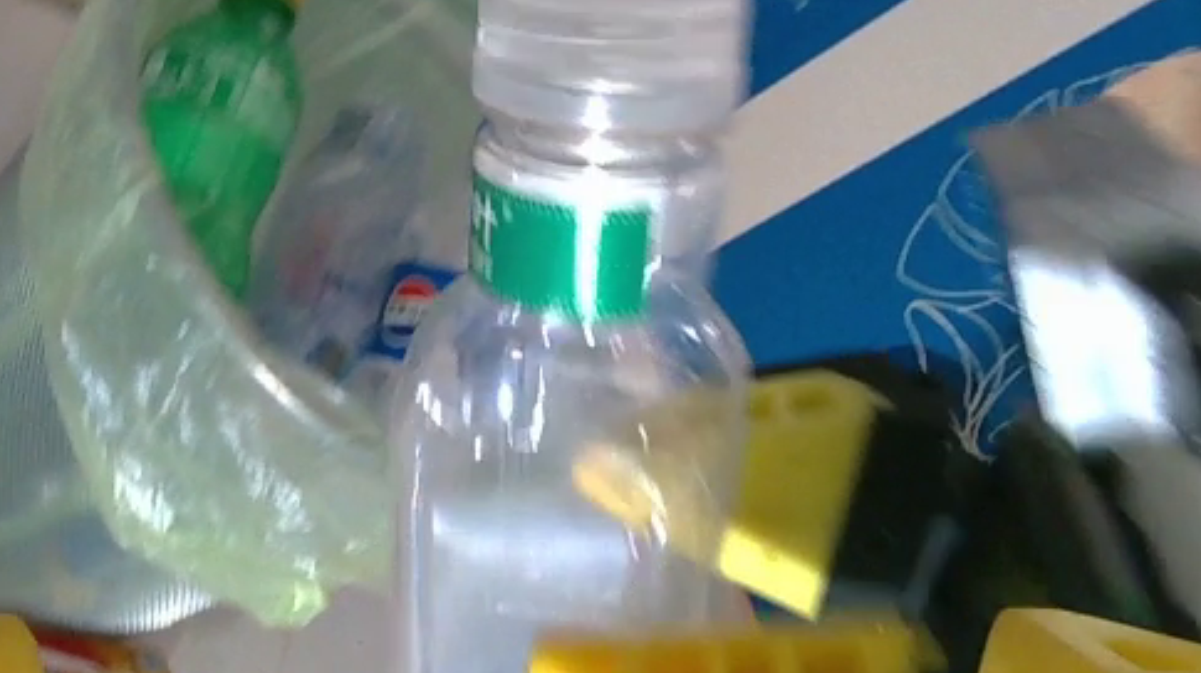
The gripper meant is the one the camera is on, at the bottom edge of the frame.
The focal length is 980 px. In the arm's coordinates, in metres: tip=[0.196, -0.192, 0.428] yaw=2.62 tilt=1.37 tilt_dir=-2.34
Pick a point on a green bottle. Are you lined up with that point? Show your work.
Green bottle: at (224, 132)
Going straight down, the gripper lands: below the picture
Offset right in the picture ≈ 0.015 m
Offset up in the picture ≈ 0.249 m
Picture right, in the arm's axes = (cos(yaw), sin(yaw)) = (cos(2.62), sin(2.62)) = (-0.867, 0.498)
Picture up, in the arm's axes = (-sin(yaw), cos(yaw)) = (-0.498, -0.867)
Move = offset right × picture right + offset up × picture up = 0.015 × (-0.867, 0.498) + 0.249 × (-0.498, -0.867) = (-0.137, -0.208) m
Target = tip + move = (0.196, -0.192) + (-0.137, -0.208) = (0.059, -0.400) m
Distance to move = √((-0.137)² + (-0.208)²) = 0.249 m
Lined up (within 0.02 m)? 0.249 ≥ 0.02, so no
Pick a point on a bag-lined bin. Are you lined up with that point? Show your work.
Bag-lined bin: at (174, 382)
Going straight down, the gripper lands: below the picture
Offset right in the picture ≈ 0.028 m
Offset up in the picture ≈ 0.143 m
Picture right, in the arm's axes = (cos(yaw), sin(yaw)) = (cos(2.62), sin(2.62)) = (-0.867, 0.498)
Picture up, in the arm's axes = (-sin(yaw), cos(yaw)) = (-0.498, -0.867)
Move = offset right × picture right + offset up × picture up = 0.028 × (-0.867, 0.498) + 0.143 × (-0.498, -0.867) = (-0.095, -0.110) m
Target = tip + move = (0.196, -0.192) + (-0.095, -0.110) = (0.101, -0.302) m
Distance to move = √((-0.095)² + (-0.110)²) = 0.145 m
Lined up (within 0.02 m)? 0.145 ≥ 0.02, so no
